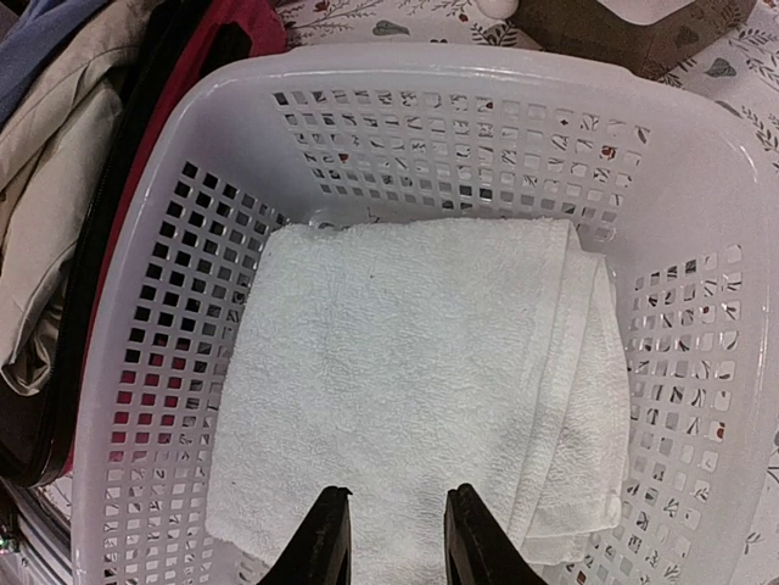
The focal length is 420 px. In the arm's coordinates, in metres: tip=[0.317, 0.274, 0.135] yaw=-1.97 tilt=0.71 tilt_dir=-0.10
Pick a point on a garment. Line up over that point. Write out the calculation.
Garment: pixel (46, 176)
Spot straight below the gripper: (445, 449)
Error right in the picture ≈ -0.204 m
Error up in the picture ≈ 0.140 m
Picture right, in the arm's axes = (cos(yaw), sin(yaw)) = (cos(-1.97), sin(-1.97)) = (-0.389, -0.921)
Picture up, in the arm's axes = (-sin(yaw), cos(yaw)) = (0.921, -0.389)
Move = error right × picture right + error up × picture up = -0.204 × (-0.389, -0.921) + 0.140 × (0.921, -0.389) = (0.208, 0.133) m
New position = tip + move = (0.317, 0.274) + (0.208, 0.133) = (0.525, 0.407) m
Distance to move = √(0.208² + 0.133²) = 0.247 m
Lined up already (within 0.02 m)? 0.247 ≥ 0.02, so no
